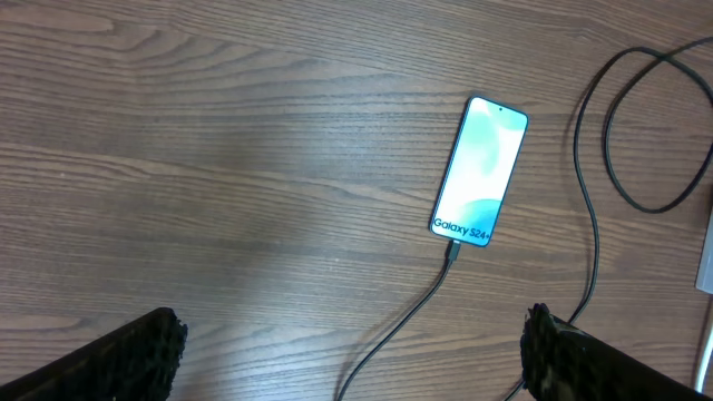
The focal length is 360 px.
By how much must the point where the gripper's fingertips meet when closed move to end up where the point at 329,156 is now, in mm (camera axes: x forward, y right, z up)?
(283, -29, 80)

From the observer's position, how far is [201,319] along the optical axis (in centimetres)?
37.4

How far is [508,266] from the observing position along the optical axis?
434mm

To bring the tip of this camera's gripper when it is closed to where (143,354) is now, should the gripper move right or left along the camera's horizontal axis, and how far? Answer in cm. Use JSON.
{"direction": "left", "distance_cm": 4.7}

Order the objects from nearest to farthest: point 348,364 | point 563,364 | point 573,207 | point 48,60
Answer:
1. point 563,364
2. point 48,60
3. point 348,364
4. point 573,207

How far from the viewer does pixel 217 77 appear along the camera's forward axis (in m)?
0.349

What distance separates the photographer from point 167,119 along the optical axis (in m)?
0.346

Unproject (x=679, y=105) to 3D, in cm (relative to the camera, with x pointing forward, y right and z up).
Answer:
(45.1, 40.4, 12.0)

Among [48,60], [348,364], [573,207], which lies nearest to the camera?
[48,60]

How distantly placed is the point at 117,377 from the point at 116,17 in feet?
1.209

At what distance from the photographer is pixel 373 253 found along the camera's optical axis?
15.75 inches

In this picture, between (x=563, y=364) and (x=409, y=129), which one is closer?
(x=563, y=364)

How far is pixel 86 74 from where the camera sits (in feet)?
1.077

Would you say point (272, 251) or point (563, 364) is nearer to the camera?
point (563, 364)

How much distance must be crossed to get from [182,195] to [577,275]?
473mm

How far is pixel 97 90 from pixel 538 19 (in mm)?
461

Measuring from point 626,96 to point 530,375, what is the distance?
47.3 cm

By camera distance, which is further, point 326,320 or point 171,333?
point 326,320

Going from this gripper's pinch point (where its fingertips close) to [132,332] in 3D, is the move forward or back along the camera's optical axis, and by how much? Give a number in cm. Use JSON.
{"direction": "back", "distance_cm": 1.8}

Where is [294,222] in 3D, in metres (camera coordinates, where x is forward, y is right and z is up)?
(0.380, -0.066, -0.022)

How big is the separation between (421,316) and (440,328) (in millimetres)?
29

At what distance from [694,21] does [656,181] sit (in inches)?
7.73

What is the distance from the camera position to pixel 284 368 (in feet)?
1.305

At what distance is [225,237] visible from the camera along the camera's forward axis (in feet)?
1.210

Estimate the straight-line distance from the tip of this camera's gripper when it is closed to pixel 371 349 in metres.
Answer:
0.347

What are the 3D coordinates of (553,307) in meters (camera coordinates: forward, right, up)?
(0.454, 0.247, -0.135)

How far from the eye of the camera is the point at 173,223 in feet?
1.174
